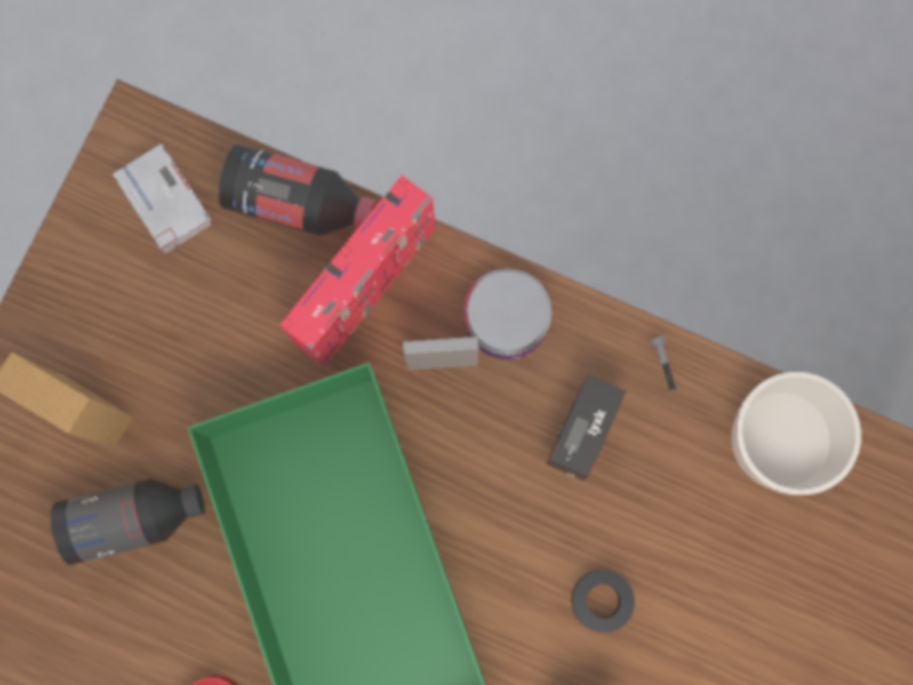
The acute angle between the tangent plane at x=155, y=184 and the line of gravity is 90 degrees.
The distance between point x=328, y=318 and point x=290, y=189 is 5.6 in.
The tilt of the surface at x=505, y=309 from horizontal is 0 degrees.
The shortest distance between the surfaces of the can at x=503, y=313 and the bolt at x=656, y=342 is 4.0 in.
